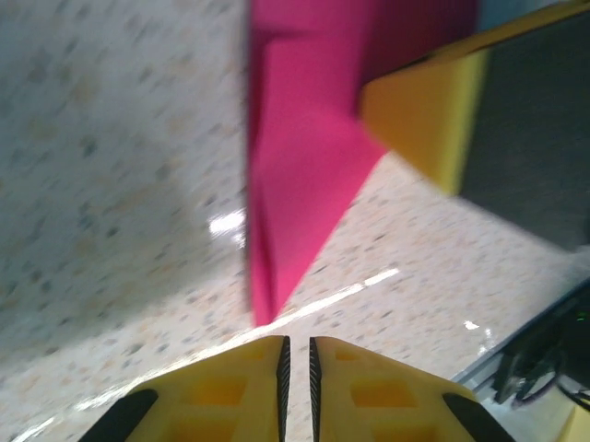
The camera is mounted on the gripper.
Is point (78, 185) set back farther from the camera than the paper plane at (295, 166)? (Y/N)
N
Determine whether point (564, 366) is positioned farther from the camera than point (42, 292). (Y/N)
Y
Which is farther out, point (383, 256) or point (116, 357)? Reply in plain English.
Of point (383, 256) and point (116, 357), the one with the larger depth is point (383, 256).
point (233, 192) vs point (419, 305), which is further away
Reply in plain English.
Of point (233, 192) and point (419, 305), the camera is farther from point (419, 305).
Any idea how far point (78, 185) is from the paper plane at (295, 166)? Answer in millimeters. Reply in plain English.
The Euclidean distance from point (78, 185) to the paper plane at (295, 166) measures 58 mm.
What's the spatial distance between point (233, 192) and point (419, 305)? Answer in millimeters. Reply in plain English.
The 3D distance between point (233, 192) and point (419, 305) comes to 132 mm.
